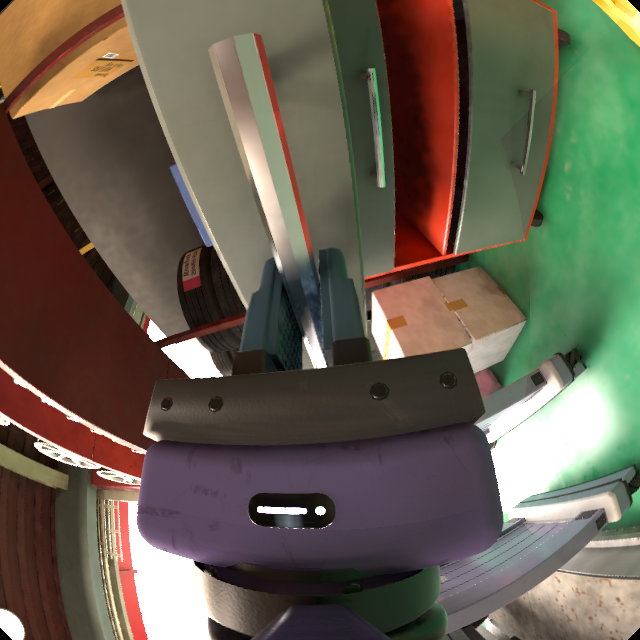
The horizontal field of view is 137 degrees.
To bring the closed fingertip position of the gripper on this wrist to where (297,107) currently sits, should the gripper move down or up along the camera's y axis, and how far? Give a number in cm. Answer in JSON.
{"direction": "up", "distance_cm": 6.7}

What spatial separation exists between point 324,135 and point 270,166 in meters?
0.052

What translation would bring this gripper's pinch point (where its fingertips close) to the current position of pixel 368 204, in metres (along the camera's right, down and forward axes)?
(0.098, -0.203, 0.346)

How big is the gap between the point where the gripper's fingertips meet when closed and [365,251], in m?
0.461

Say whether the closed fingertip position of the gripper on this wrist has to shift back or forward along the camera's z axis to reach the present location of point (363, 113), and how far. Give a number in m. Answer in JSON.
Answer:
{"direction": "forward", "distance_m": 0.211}

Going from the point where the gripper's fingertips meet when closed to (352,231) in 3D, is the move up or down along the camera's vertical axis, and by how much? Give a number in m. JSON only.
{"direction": "up", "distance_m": 0.029}

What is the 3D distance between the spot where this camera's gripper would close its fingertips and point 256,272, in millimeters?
33

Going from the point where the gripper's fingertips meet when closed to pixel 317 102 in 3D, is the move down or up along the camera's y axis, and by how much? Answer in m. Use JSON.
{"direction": "up", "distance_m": 0.070}

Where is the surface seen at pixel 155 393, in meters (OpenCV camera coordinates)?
(-0.052, 0.023, 0.071)

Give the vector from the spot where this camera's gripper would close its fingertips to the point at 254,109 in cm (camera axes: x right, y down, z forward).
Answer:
(-1.1, -3.3, -8.0)

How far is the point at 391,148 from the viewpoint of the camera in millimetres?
395

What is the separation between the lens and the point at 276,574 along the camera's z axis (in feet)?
0.118

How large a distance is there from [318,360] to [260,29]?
155 millimetres

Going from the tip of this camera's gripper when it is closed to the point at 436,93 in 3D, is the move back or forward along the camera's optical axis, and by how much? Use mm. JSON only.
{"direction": "forward", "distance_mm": 244}

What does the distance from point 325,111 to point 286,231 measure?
0.198ft

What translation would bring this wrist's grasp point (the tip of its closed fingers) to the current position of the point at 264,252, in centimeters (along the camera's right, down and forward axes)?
(-2.4, -1.7, 0.3)

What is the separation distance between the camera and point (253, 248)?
13.0cm

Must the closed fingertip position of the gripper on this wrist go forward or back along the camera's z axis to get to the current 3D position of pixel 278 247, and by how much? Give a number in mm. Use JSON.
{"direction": "back", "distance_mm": 45}

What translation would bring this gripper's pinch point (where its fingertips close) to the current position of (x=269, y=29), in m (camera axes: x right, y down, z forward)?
(-0.014, -0.089, -0.075)

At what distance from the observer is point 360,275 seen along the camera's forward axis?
0.526 ft
